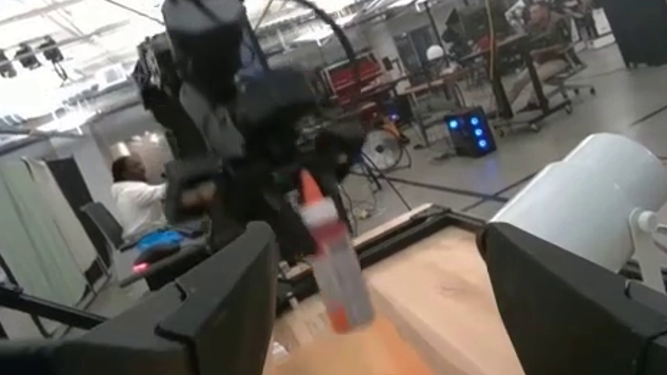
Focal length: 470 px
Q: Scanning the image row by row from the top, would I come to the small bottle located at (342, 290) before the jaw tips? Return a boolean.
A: false
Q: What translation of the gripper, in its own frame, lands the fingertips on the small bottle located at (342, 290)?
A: 9 millimetres to the left, 154 millimetres down, 190 millimetres forward
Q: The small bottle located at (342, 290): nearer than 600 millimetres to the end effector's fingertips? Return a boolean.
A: true
